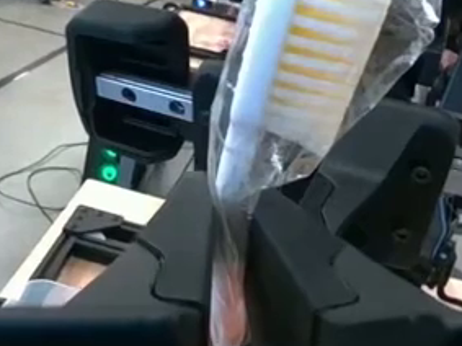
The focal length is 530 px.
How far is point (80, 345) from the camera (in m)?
0.035
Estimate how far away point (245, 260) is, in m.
0.089
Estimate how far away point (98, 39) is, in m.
0.191
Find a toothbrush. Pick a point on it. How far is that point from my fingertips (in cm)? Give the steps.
Where the fingertips would meet: pixel (225, 209), depth ≈ 11.0 cm
Toothbrush: pixel (320, 12), depth ≈ 8.2 cm
Ahead = object depth - fingertip depth = 8.2 - 11.0 = -2.8 cm
Right of the fingertips ≈ 1.2 cm
Down from the fingertips ≈ -3.5 cm
Straight-line distance = √(ahead² + right² + down²) = √((-2.8)² + 1.2² + (-3.5)²) = 4.6 cm
